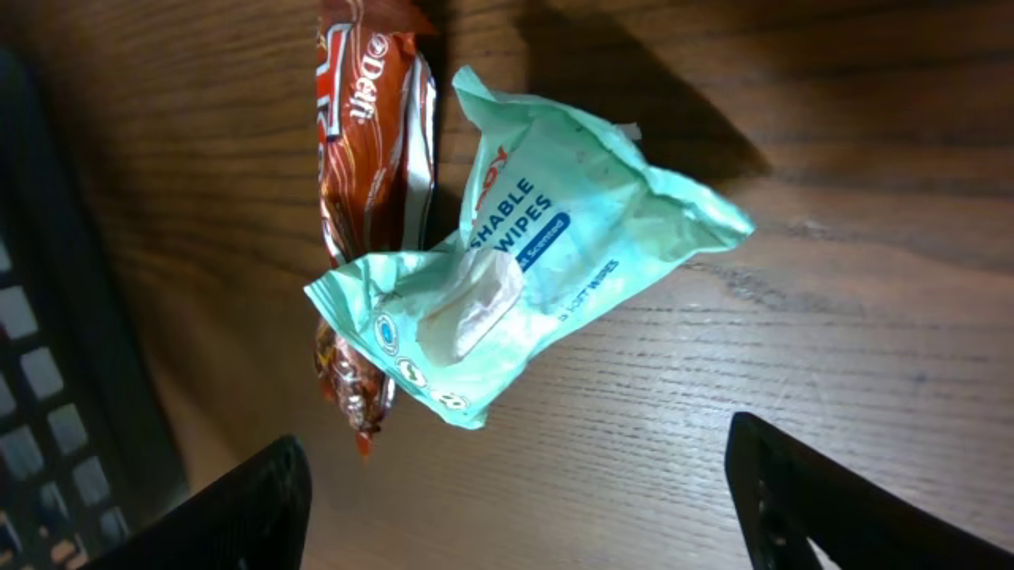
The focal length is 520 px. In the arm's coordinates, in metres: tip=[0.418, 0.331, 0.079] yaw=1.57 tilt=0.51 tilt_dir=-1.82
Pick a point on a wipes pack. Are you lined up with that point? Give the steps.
Wipes pack: pixel (539, 252)
Spot straight below the gripper: (630, 320)
Offset right in the picture ≈ -0.015 m
Offset up in the picture ≈ 0.030 m
Picture right, in the arm's axes = (cos(yaw), sin(yaw)) = (cos(1.57), sin(1.57)) = (0.001, 1.000)
Picture up, in the arm's axes = (-sin(yaw), cos(yaw)) = (-1.000, 0.001)
Move = offset right · picture right + offset up · picture up = -0.015 · (0.001, 1.000) + 0.030 · (-1.000, 0.001) = (-0.030, -0.015) m
Goal = tip + move = (0.418, 0.331) + (-0.030, -0.015) = (0.388, 0.316) m
Length of the move = √((-0.030)² + (-0.015)²) = 0.034 m
Lined up (within 0.02 m)? 0.034 ≥ 0.02, so no
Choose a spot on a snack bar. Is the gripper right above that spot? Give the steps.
Snack bar: pixel (365, 143)
Spot straight below the gripper: (630, 320)
Offset right in the picture ≈ -0.075 m
Offset up in the picture ≈ 0.055 m
Picture right, in the arm's axes = (cos(yaw), sin(yaw)) = (cos(1.57), sin(1.57)) = (0.001, 1.000)
Picture up, in the arm's axes = (-sin(yaw), cos(yaw)) = (-1.000, 0.001)
Move = offset right · picture right + offset up · picture up = -0.075 · (0.001, 1.000) + 0.055 · (-1.000, 0.001) = (-0.055, -0.075) m
Goal = tip + move = (0.418, 0.331) + (-0.055, -0.075) = (0.363, 0.256) m
Length of the move = √((-0.055)² + (-0.075)²) = 0.093 m
Lined up (within 0.02 m)? 0.093 ≥ 0.02, so no
